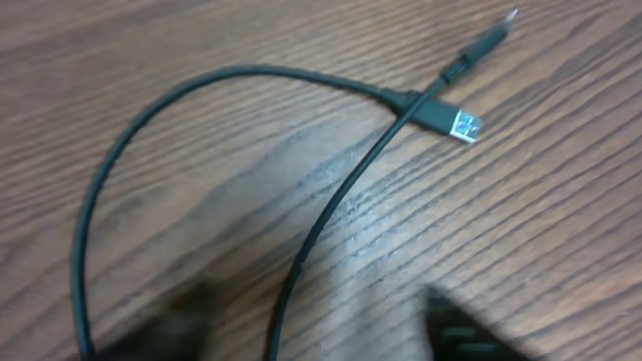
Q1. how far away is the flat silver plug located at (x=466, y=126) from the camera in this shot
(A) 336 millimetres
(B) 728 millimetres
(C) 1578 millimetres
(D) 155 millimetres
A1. (D)

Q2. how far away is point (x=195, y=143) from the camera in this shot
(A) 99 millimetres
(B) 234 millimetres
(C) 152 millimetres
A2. (C)

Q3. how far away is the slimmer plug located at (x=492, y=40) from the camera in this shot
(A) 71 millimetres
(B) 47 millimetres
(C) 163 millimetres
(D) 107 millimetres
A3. (C)

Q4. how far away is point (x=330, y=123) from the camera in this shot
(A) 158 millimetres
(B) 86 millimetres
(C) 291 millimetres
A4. (A)

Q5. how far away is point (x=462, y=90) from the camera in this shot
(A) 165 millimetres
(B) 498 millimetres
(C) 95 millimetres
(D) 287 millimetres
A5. (A)

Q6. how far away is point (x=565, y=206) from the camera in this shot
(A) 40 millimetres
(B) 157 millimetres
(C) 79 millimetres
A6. (B)

